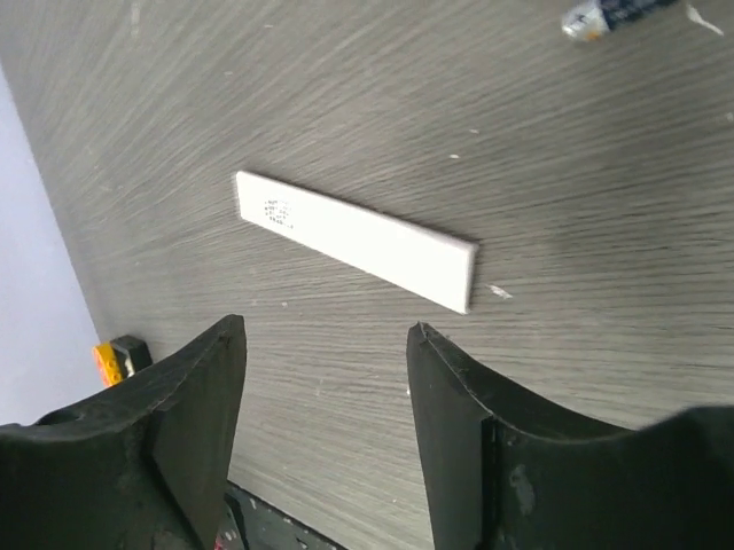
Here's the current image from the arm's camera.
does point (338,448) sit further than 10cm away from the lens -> Yes.
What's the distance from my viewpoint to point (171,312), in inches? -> 16.9in.
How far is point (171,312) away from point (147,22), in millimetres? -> 233mm.
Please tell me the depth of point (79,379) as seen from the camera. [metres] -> 0.717m.
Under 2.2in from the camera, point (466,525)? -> No.
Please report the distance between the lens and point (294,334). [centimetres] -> 29.3cm.
